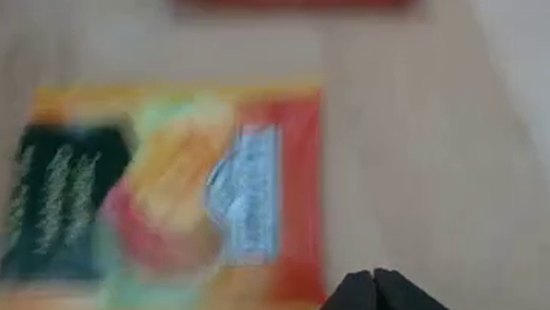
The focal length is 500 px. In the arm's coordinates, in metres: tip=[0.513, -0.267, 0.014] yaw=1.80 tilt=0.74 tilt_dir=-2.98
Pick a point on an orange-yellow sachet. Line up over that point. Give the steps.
Orange-yellow sachet: pixel (157, 207)
Where the gripper would land: (361, 293)
Error right in the image: about -0.051 m
Error up in the image: about 0.021 m
Image right, in the arm's axes = (cos(yaw), sin(yaw)) = (cos(1.80), sin(1.80)) = (-0.227, 0.974)
Image up, in the arm's axes = (-sin(yaw), cos(yaw)) = (-0.974, -0.227)
Move = error right * image right + error up * image up = -0.051 * (-0.227, 0.974) + 0.021 * (-0.974, -0.227) = (-0.009, -0.054) m
New position = tip + move = (0.513, -0.267) + (-0.009, -0.054) = (0.504, -0.321) m
Distance to move = sqrt((-0.009)^2 + (-0.054)^2) = 0.055 m
Lined up already (within 0.02 m)? 0.055 >= 0.02, so no
